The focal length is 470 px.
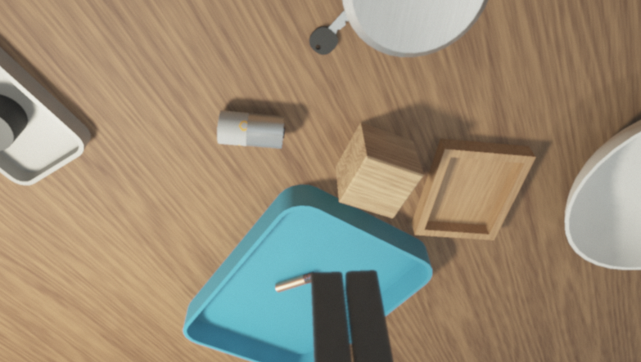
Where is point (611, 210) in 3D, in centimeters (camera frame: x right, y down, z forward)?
(27.2, 2.8, 44.7)

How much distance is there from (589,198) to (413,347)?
283 mm

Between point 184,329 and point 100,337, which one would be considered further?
point 100,337

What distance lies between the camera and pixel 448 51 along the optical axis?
1.146 feet

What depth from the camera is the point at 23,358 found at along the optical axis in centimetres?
58.6

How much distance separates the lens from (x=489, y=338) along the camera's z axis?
1.934 feet

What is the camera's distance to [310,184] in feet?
1.394

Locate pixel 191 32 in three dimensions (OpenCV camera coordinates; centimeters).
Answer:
(-9.1, -10.6, 33.4)

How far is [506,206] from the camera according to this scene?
428mm

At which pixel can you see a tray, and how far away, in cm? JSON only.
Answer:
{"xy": [471, 189], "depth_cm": 43.1}

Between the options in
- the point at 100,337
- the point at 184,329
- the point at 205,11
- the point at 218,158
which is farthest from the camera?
the point at 100,337

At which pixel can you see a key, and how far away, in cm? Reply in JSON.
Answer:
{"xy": [327, 35], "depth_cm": 33.6}

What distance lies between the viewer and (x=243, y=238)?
46.4 centimetres

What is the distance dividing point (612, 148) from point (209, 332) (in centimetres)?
43.9

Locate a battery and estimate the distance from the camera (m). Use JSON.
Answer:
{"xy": [250, 129], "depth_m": 0.359}

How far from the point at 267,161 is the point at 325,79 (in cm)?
9.1

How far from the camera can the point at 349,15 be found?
210mm

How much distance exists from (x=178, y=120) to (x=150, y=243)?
15.0cm

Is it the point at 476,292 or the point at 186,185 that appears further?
the point at 476,292

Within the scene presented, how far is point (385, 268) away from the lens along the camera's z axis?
496 mm

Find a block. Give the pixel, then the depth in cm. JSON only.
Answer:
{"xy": [377, 171], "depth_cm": 35.6}
